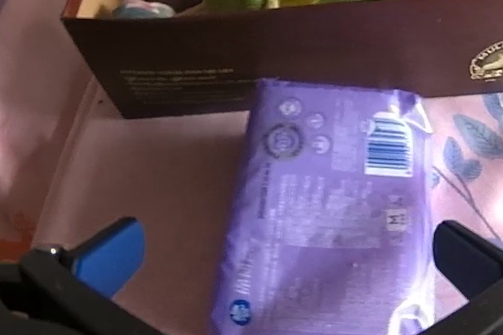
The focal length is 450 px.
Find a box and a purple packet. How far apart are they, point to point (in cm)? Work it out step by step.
Box: at (488, 40), depth: about 25.2 cm
Purple packet: at (326, 260), depth: about 20.1 cm
Offset in the image plane: about 15.5 cm
Depth offset = 25.2 - 20.1 = 5.1 cm
Straight-line distance = sqrt(offset in the image plane^2 + depth offset^2) = sqrt(15.5^2 + 5.1^2) = 16.3 cm
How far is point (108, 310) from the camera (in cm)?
7.0
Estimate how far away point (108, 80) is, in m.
0.281
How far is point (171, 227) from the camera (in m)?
0.274
